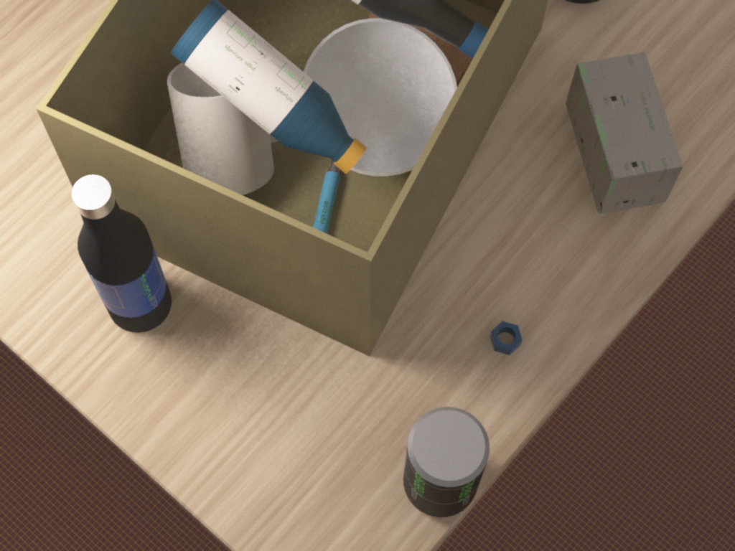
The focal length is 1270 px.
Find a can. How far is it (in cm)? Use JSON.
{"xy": [445, 461], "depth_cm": 101.1}
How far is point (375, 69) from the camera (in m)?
1.224
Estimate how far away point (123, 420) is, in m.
1.150
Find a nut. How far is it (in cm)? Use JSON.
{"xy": [507, 329], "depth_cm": 117.7}
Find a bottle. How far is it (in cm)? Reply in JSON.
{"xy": [265, 86], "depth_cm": 107.6}
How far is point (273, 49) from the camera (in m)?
1.092
